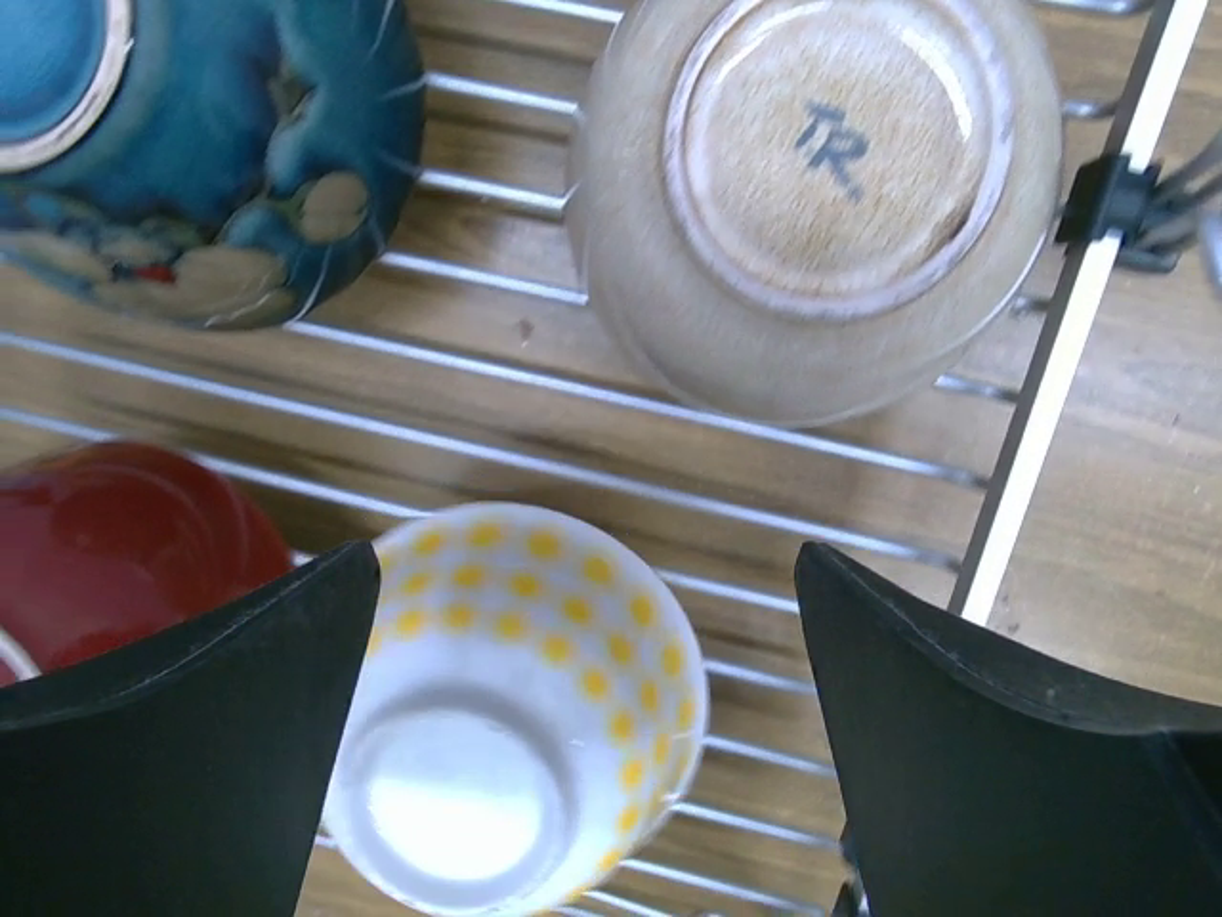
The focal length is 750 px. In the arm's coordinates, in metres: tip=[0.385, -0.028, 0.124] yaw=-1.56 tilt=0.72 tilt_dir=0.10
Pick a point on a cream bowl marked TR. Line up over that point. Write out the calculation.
Cream bowl marked TR: at (821, 191)
Going straight down, the gripper lands at: (622, 474)
Gap right in the picture ≈ 0.044 m
Gap up in the picture ≈ 0.070 m
Picture right, in the arm's axes = (cos(yaw), sin(yaw)) = (cos(-1.56), sin(-1.56)) = (0.011, -1.000)
Picture up, in the arm's axes = (-sin(yaw), cos(yaw)) = (1.000, 0.011)
Move = gap right × picture right + gap up × picture up = 0.044 × (0.011, -1.000) + 0.070 × (1.000, 0.011) = (0.070, -0.043) m
New position = tip + move = (0.385, -0.028) + (0.070, -0.043) = (0.455, -0.071) m
Distance to move = √(0.070² + (-0.043)²) = 0.082 m
Lined up already (within 0.02 m)? 0.082 ≥ 0.02, so no
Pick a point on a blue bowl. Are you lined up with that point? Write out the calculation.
Blue bowl: at (193, 155)
Going straight down, the gripper lands at: (622, 474)
Gap right in the picture ≈ -0.080 m
Gap up in the picture ≈ 0.081 m
Picture right, in the arm's axes = (cos(yaw), sin(yaw)) = (cos(-1.56), sin(-1.56)) = (0.011, -1.000)
Picture up, in the arm's axes = (-sin(yaw), cos(yaw)) = (1.000, 0.011)
Move = gap right × picture right + gap up × picture up = -0.080 × (0.011, -1.000) + 0.081 × (1.000, 0.011) = (0.080, 0.081) m
New position = tip + move = (0.385, -0.028) + (0.080, 0.081) = (0.465, 0.053) m
Distance to move = √(0.080² + 0.081²) = 0.114 m
Lined up (within 0.02 m)? 0.114 ≥ 0.02, so no
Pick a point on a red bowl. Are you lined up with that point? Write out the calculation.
Red bowl: at (115, 545)
Going straight down, the gripper lands at: (622, 474)
Gap right in the picture ≈ -0.124 m
Gap up in the picture ≈ -0.007 m
Picture right, in the arm's axes = (cos(yaw), sin(yaw)) = (cos(-1.56), sin(-1.56)) = (0.011, -1.000)
Picture up, in the arm's axes = (-sin(yaw), cos(yaw)) = (1.000, 0.011)
Move = gap right × picture right + gap up × picture up = -0.124 × (0.011, -1.000) + (-0.007) × (1.000, 0.011) = (-0.008, 0.124) m
New position = tip + move = (0.385, -0.028) + (-0.008, 0.124) = (0.377, 0.096) m
Distance to move = √((-0.008)² + 0.124²) = 0.124 m
Lined up (within 0.02 m)? 0.124 ≥ 0.02, so no
